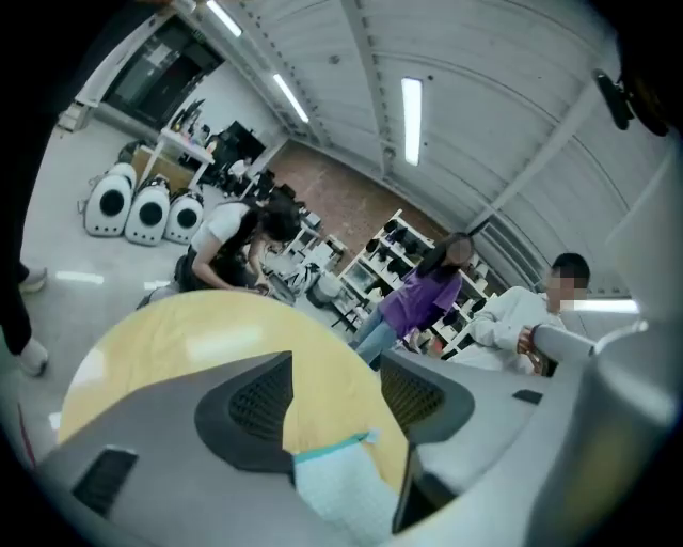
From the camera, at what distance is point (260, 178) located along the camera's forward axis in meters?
3.239

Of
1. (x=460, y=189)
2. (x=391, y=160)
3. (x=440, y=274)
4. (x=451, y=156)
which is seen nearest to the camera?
(x=440, y=274)

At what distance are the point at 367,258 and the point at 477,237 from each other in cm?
197.0

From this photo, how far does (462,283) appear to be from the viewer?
2243 mm

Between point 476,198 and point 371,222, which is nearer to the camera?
point 476,198

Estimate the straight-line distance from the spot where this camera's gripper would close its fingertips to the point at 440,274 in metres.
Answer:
1.061

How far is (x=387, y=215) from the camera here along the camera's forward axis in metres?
3.167

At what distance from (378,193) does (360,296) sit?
2301mm

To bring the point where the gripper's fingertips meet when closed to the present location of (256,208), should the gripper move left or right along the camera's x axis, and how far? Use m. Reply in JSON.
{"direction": "left", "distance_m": 0.423}

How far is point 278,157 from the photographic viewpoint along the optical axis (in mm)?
4261

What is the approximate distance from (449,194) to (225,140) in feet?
12.521

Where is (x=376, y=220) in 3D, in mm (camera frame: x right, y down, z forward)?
(750, -1127, 3223)

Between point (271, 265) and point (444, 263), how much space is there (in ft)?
7.315

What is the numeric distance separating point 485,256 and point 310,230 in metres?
3.433

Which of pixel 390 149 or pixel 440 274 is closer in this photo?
pixel 440 274

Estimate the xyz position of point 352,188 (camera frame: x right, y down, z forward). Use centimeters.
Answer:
(29.2, -199.0, 346.5)

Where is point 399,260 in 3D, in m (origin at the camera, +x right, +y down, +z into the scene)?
(0.902, -0.222, 2.360)

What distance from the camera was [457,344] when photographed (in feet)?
6.493

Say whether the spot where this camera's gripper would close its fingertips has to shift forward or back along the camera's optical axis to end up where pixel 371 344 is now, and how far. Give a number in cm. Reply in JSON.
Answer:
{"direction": "forward", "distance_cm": 92.5}

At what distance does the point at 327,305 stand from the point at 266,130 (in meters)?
4.900

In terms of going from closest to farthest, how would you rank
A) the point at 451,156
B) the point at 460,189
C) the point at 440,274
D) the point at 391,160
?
the point at 440,274, the point at 451,156, the point at 460,189, the point at 391,160

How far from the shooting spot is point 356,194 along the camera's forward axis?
3413 millimetres

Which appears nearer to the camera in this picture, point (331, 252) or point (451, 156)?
point (451, 156)

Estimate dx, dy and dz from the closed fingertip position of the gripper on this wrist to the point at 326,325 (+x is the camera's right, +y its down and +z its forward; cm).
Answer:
(-19.8, 63.4, 202.9)

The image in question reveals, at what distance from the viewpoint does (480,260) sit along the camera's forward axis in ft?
8.356

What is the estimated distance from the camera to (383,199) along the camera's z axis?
3.234m

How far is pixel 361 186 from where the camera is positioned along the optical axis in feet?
11.204
